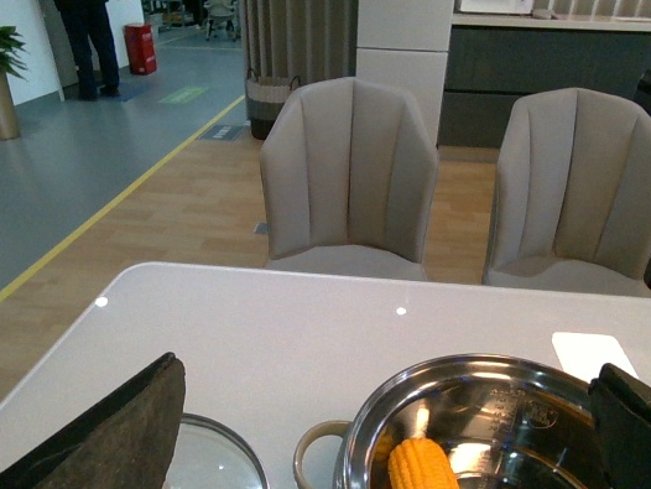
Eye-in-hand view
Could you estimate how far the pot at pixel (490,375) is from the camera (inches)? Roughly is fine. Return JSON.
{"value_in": 16}

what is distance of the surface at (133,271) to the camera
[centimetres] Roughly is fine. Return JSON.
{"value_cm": 81}

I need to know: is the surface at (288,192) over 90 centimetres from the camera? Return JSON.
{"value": true}

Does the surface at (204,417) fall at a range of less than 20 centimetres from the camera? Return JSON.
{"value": false}

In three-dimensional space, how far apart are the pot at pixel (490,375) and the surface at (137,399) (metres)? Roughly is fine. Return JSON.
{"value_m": 0.37}

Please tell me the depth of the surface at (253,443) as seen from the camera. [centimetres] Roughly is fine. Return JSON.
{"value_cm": 51}

